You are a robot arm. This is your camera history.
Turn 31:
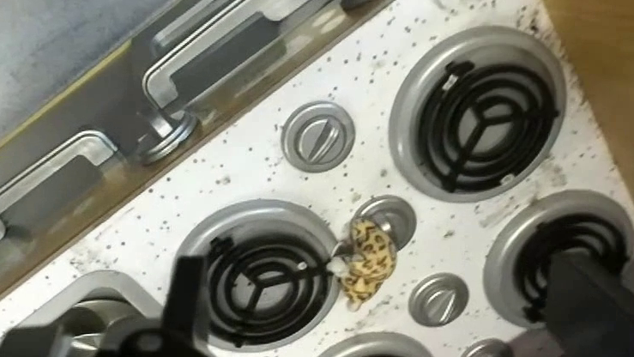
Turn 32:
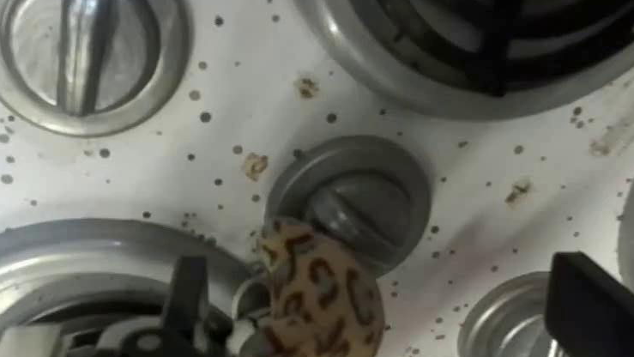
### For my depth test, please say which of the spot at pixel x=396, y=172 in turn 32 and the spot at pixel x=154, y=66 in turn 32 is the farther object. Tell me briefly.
The spot at pixel x=396, y=172 in turn 32 is further.

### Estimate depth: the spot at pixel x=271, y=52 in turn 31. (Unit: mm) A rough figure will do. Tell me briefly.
That's 486 mm.

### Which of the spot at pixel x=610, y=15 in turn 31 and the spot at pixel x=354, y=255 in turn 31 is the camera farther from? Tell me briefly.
Probably the spot at pixel x=354, y=255 in turn 31.

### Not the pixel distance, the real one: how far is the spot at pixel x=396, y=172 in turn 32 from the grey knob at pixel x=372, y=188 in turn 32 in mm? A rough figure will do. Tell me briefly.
It comes to 9 mm.

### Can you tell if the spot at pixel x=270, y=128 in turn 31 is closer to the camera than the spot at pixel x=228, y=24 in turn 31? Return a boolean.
true

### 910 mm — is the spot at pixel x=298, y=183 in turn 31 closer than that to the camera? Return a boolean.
true

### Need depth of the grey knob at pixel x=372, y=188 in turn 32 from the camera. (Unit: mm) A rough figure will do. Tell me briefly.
196 mm, roughly.

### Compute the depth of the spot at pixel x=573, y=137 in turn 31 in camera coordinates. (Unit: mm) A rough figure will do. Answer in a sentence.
The spot at pixel x=573, y=137 in turn 31 sits about 491 mm away.

